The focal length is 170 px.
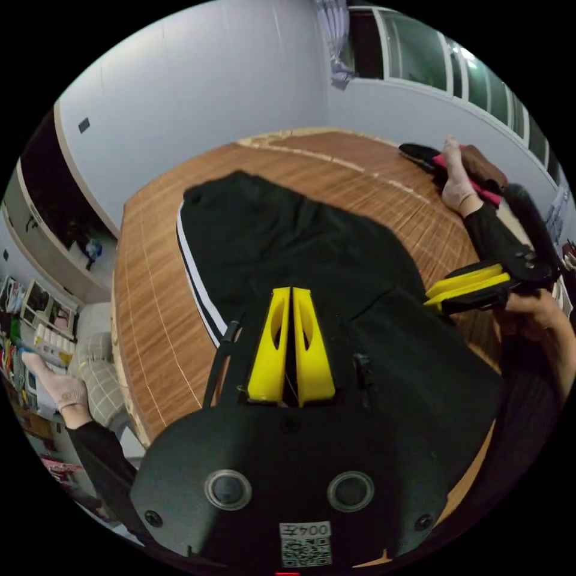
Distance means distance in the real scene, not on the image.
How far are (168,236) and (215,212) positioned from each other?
182 mm

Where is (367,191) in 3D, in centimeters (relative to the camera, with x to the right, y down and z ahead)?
(23.1, -30.5, 41.7)

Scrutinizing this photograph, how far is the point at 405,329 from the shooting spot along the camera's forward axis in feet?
0.63

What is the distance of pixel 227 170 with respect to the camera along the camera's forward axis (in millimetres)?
608

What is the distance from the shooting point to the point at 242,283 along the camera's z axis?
0.827 ft

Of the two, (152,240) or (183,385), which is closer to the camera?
(183,385)

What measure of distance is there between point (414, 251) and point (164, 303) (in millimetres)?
521

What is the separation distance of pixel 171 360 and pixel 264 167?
0.70 m

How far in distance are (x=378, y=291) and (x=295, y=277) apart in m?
0.12

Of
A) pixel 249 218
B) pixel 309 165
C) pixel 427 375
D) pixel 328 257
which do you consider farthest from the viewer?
pixel 309 165

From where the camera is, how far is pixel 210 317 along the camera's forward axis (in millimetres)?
230

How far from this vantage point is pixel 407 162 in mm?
601

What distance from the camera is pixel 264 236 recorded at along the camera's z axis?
0.31 meters

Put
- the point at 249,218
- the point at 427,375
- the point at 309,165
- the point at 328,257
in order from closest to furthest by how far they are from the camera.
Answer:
the point at 427,375, the point at 328,257, the point at 249,218, the point at 309,165

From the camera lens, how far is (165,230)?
0.41 m

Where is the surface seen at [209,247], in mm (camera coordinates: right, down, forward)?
(-148, -86, 287)

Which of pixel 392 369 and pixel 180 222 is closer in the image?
pixel 392 369

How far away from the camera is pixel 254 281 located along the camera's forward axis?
25.1cm

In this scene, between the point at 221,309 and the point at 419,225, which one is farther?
the point at 419,225

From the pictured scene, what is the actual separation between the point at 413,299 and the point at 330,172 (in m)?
0.52

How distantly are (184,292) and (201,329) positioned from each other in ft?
0.30

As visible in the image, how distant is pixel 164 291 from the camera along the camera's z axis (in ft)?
0.95

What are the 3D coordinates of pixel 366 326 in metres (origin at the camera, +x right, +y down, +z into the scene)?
(0.097, 0.041, 0.198)
